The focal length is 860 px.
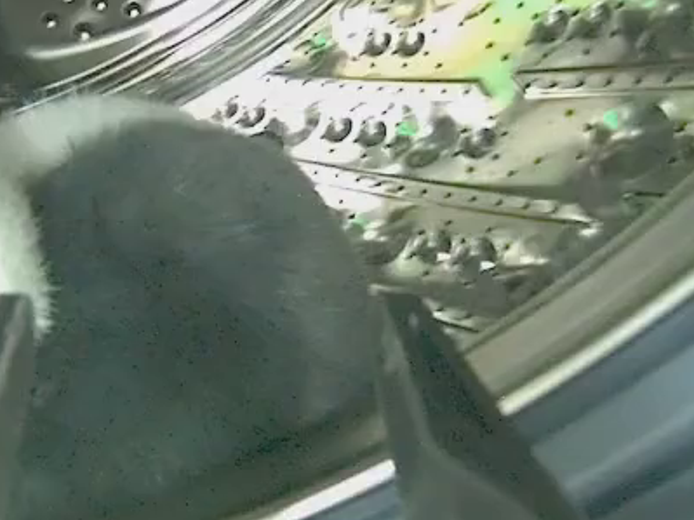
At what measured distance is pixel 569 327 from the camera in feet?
0.608

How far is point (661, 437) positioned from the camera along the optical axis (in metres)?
0.168

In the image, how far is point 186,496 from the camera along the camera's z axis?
185 mm

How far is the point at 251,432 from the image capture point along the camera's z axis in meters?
0.190

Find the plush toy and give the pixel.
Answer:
(159, 360)
